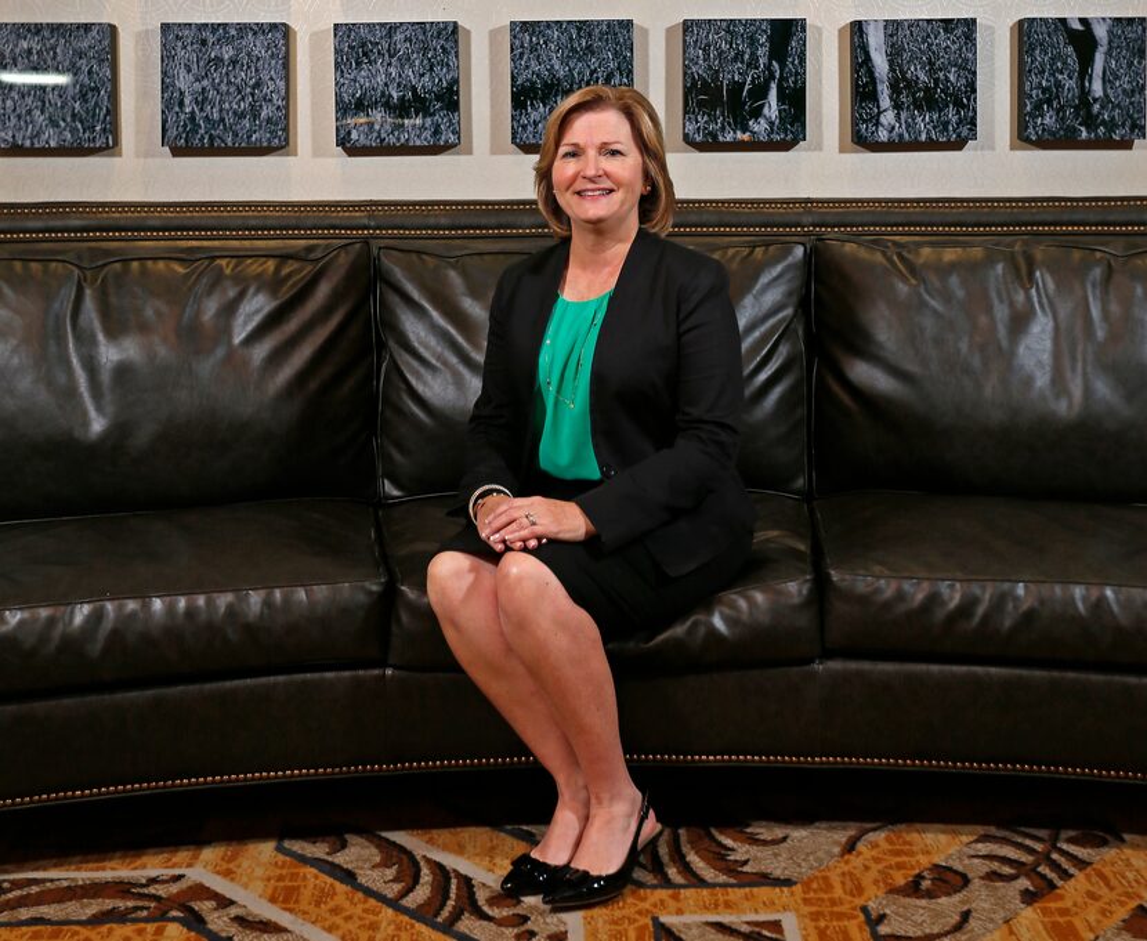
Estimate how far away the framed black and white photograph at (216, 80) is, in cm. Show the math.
Edge pixels: (224, 23), (224, 154)
Actual span ~ 30.4 cm
Apparent span = 154 - 23 = 131 px
Focal length ~ 1290 px
Distance from the camera = focal length * actual span / apparent span = 1290 * 30.4 / 131 = 299.4 cm
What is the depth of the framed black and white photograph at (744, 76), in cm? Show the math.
Edge pixels: (744, 19), (744, 150)
Actual span ~ 30.6 cm
Apparent span = 150 - 19 = 131 px
Distance from the camera = focal length * actual span / apparent span = 1290 * 30.6 / 131 = 301.3 cm
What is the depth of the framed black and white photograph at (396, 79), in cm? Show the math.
Edge pixels: (395, 22), (395, 153)
Actual span ~ 30.6 cm
Apparent span = 153 - 22 = 131 px
Distance from the camera = focal length * actual span / apparent span = 1290 * 30.6 / 131 = 301.3 cm
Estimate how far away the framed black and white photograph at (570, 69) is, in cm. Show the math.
Edge pixels: (535, 20), (535, 153)
Actual span ~ 30.9 cm
Apparent span = 153 - 20 = 133 px
Distance from the camera = focal length * actual span / apparent span = 1290 * 30.9 / 133 = 299.7 cm
